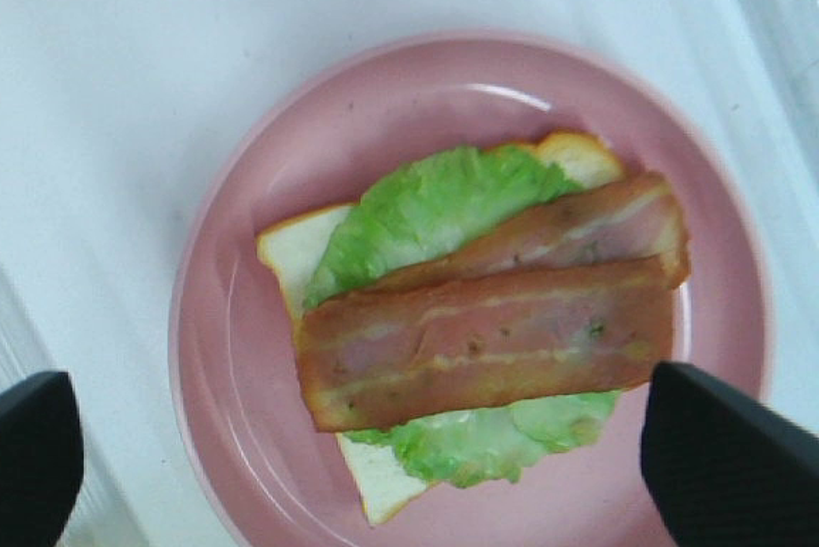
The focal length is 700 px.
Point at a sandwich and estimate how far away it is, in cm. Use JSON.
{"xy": [476, 309], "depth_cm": 23.6}
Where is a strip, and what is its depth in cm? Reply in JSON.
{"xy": [388, 358], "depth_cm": 23.3}
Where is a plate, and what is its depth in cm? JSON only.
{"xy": [574, 533], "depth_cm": 26.6}
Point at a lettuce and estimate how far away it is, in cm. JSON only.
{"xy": [447, 198], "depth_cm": 23.7}
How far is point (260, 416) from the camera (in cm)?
25.7
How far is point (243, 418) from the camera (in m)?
0.25
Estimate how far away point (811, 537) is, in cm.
8.2
